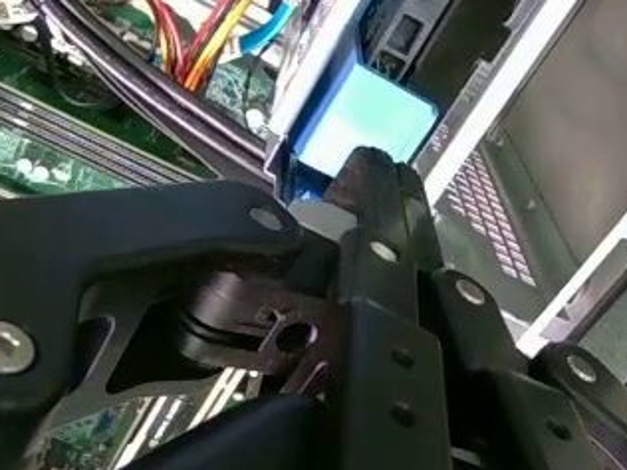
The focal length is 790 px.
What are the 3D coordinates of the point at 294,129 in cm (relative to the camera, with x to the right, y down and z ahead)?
(-0.4, -2.5, 18.8)

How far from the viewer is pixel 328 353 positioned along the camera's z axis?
0.312ft

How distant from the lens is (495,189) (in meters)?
0.284

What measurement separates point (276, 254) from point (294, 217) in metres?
0.019

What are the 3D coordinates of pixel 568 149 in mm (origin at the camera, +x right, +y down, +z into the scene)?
(87, -29, 268)

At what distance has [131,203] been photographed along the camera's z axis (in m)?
0.102

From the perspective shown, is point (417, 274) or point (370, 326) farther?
point (417, 274)

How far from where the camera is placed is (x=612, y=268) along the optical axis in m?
0.181

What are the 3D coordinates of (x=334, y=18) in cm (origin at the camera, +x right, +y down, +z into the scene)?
(0.5, -4.8, 17.7)

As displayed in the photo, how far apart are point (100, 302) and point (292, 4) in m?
0.168

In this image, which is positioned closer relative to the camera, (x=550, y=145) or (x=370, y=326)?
(x=370, y=326)

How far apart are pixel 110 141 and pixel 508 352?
0.212m

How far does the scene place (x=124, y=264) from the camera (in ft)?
0.299

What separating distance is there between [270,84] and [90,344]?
0.233 meters

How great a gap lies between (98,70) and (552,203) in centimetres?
15.7

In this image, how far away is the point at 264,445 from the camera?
0.081 m

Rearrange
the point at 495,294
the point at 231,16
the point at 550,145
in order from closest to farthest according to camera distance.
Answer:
1. the point at 495,294
2. the point at 231,16
3. the point at 550,145

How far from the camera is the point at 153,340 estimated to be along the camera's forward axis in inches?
4.25

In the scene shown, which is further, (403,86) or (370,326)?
(403,86)

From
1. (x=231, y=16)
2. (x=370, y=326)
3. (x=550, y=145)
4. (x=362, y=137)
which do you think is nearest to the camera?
(x=370, y=326)

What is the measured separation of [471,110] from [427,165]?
17mm

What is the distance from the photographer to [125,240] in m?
0.094

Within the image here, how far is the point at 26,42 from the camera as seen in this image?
0.299 m
